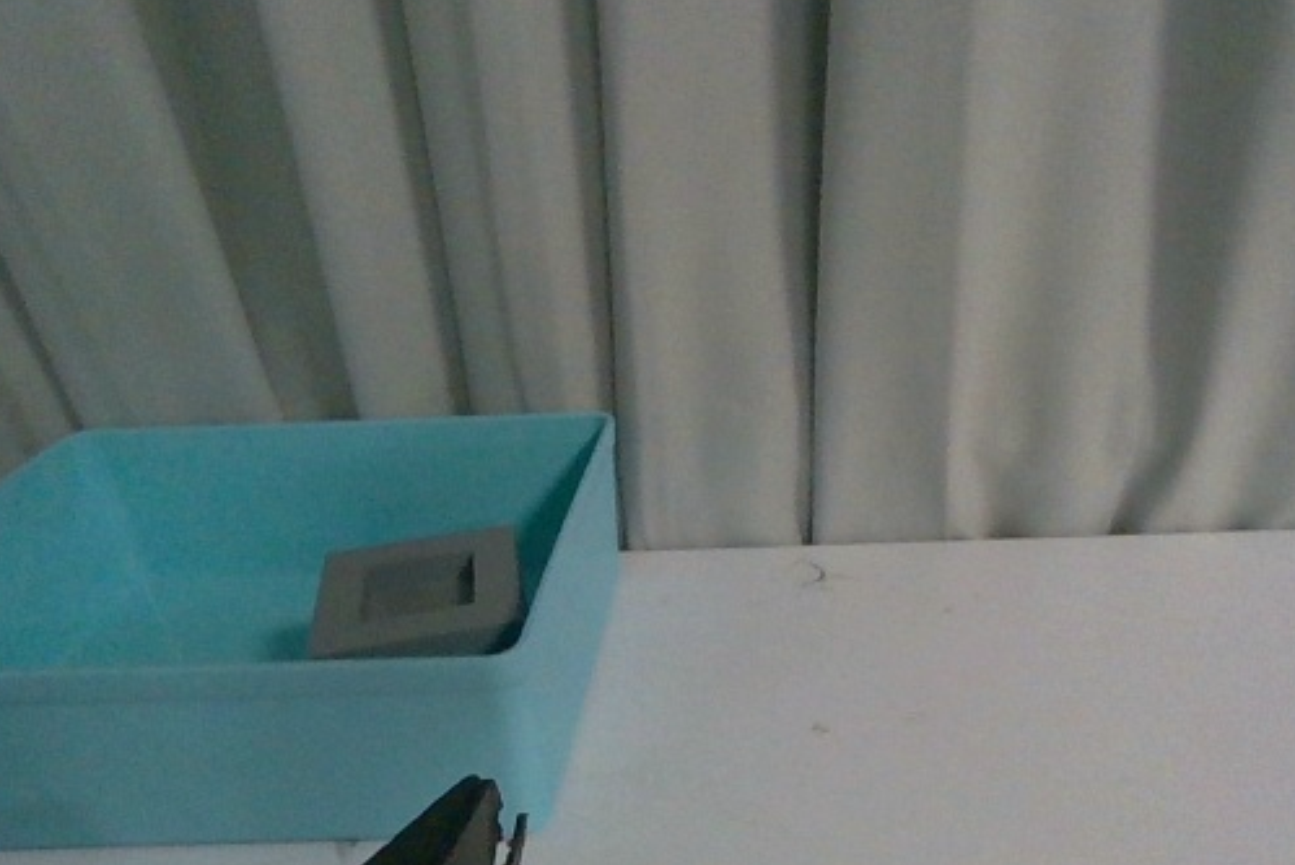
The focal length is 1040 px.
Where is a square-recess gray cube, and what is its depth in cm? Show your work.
Location: (437, 593)
Edges: (318, 609), (519, 587)
Size in the image = sqrt((519 - 318)^2 + (609 - 587)^2) = 202 px
True size: about 9.1 cm
Depth = focal length * true size / size in the image = 1040 * 9.1 / 202 = 46.9 cm
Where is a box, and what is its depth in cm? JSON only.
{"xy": [201, 572], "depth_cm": 63.2}
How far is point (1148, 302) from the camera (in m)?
0.589
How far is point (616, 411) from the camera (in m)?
0.605
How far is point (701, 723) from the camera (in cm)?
52.1
